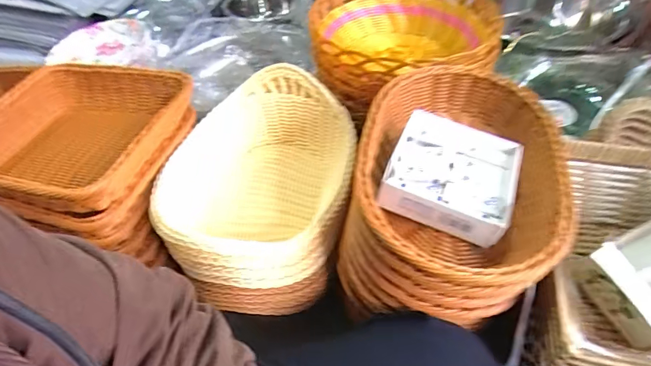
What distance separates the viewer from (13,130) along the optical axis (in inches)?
21.96

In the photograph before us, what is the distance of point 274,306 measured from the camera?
0.478 meters

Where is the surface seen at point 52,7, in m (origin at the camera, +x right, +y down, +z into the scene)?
(-0.634, -0.408, 0.960)

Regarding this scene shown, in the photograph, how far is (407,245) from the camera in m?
0.351

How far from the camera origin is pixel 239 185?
0.585 m

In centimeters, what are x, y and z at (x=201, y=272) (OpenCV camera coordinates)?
(-13.2, 9.5, 43.8)

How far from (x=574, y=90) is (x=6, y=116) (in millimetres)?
839

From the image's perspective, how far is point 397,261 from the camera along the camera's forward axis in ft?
1.219

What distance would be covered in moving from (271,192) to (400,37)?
368 mm

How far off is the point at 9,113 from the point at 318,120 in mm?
412

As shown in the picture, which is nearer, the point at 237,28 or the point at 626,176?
the point at 626,176

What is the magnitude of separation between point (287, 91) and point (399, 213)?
0.303 meters

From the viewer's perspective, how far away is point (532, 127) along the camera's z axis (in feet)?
1.552

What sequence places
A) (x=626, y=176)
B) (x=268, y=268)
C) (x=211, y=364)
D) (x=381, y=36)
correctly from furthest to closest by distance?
(x=381, y=36)
(x=626, y=176)
(x=268, y=268)
(x=211, y=364)

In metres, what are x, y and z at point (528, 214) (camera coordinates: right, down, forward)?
(0.210, 0.032, 0.428)

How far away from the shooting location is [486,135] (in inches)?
17.64

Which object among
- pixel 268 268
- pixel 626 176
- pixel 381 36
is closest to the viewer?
pixel 268 268

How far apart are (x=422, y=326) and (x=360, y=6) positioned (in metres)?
0.556

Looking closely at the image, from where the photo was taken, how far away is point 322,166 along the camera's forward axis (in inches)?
23.65

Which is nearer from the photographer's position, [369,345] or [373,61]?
[369,345]

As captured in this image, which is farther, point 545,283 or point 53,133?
point 53,133

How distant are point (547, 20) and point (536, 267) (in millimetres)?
737

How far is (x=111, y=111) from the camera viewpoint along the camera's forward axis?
0.606 meters
